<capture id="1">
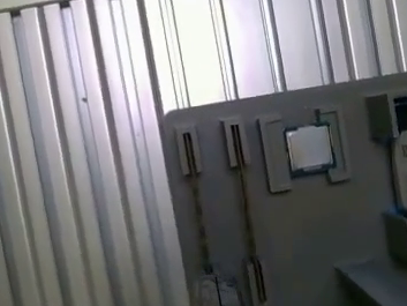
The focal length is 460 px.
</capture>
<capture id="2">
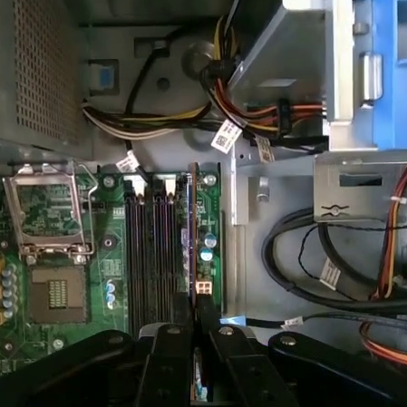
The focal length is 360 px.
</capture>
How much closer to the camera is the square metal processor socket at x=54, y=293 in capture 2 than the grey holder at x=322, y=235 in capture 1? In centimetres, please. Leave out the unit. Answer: 10.0
